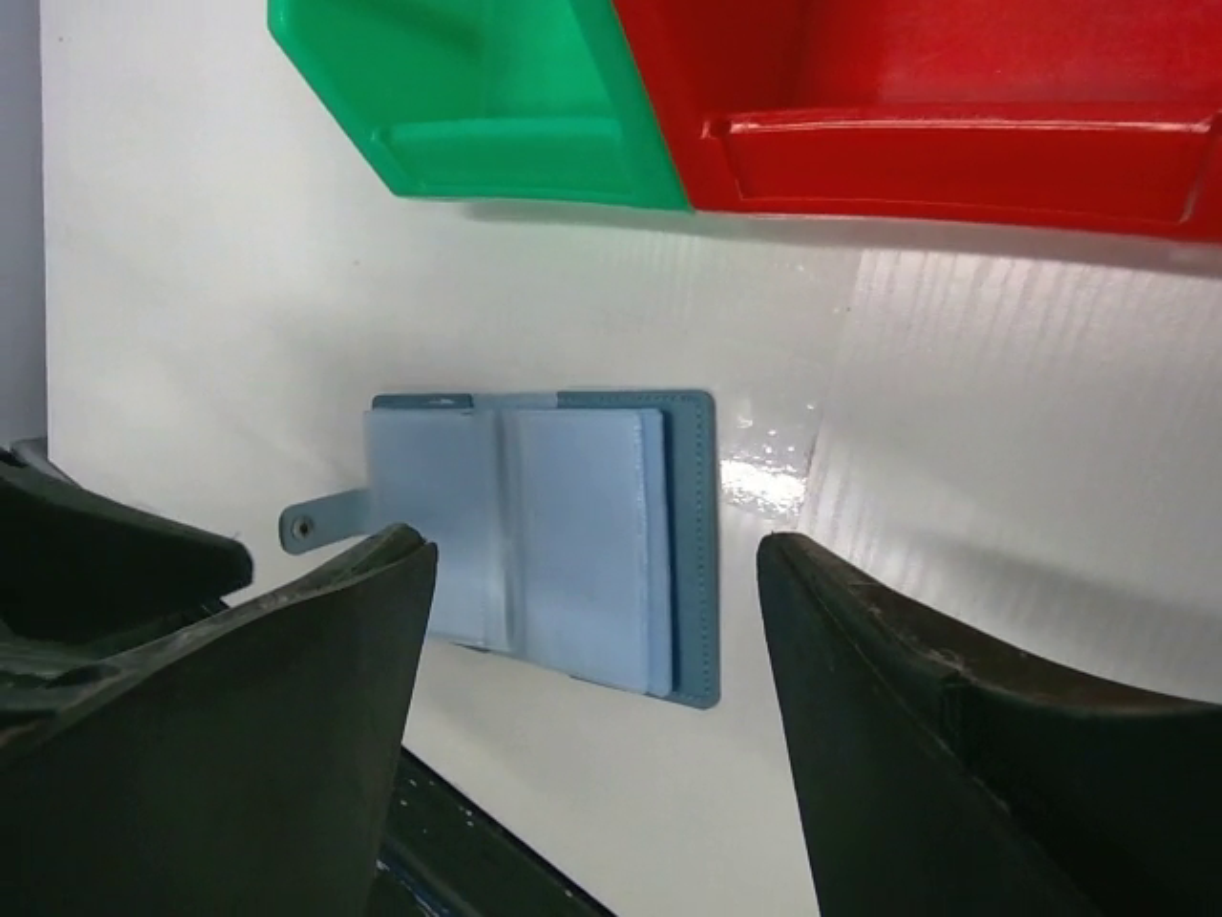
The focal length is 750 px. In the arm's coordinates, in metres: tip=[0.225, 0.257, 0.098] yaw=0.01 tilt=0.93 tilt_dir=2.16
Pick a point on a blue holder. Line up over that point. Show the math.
Blue holder: pixel (558, 505)
Where the gripper would land: (778, 484)
Offset right in the picture ~ -0.079 m
Offset up in the picture ~ -0.014 m
Picture right, in the arm's axes = (cos(yaw), sin(yaw)) = (cos(0.01), sin(0.01)) = (1.000, 0.010)
Picture up, in the arm's axes = (-sin(yaw), cos(yaw)) = (-0.010, 1.000)
Move = offset right * picture right + offset up * picture up = -0.079 * (1.000, 0.010) + (-0.014) * (-0.010, 1.000) = (-0.079, -0.015) m
Target = tip + move = (0.225, 0.257) + (-0.079, -0.015) = (0.146, 0.242) m
Length of the move = sqrt((-0.079)**2 + (-0.015)**2) = 0.080 m
Lined up already (within 0.02 m)? 0.080 >= 0.02, so no
